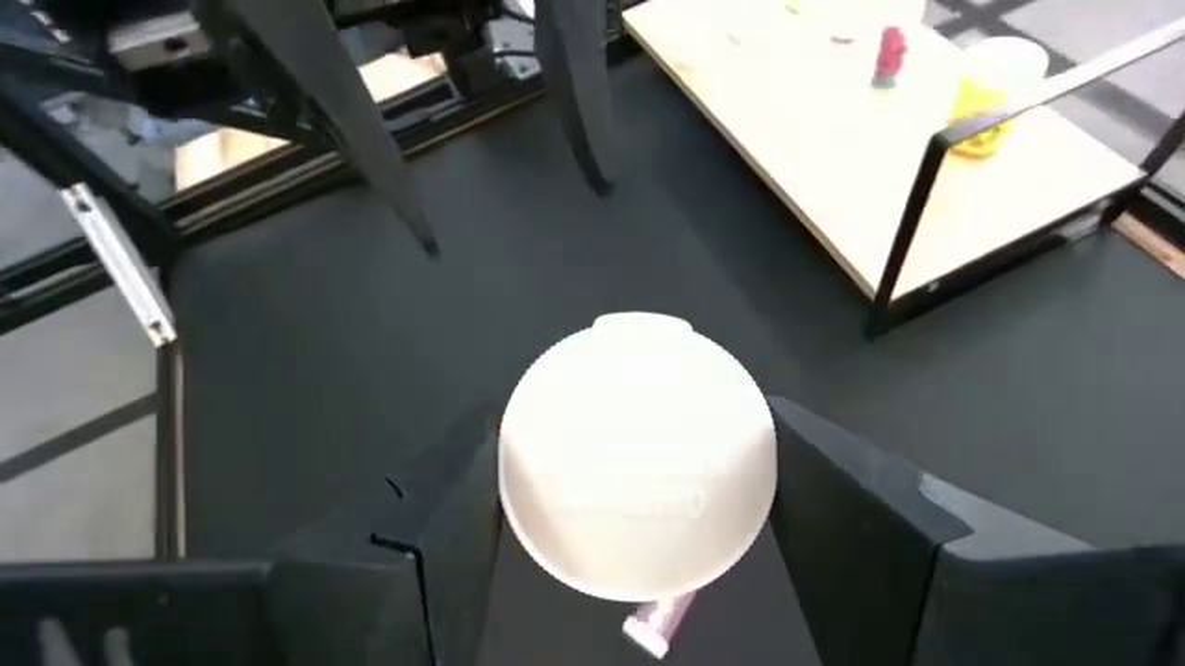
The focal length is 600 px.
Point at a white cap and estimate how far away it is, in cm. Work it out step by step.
Pixel: (636, 437)
Edges: (536, 361), (736, 561)
Apparent size = sqrt((736 - 536)**2 + (561 - 361)**2) = 283 px
Real size ~ 4.3 cm
Distance from the camera = focal length * real size / apparent size = 600 * 4.3 / 283 = 9.1 cm
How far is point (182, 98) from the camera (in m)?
0.173
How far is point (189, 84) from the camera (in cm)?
17.1
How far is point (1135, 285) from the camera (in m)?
0.393
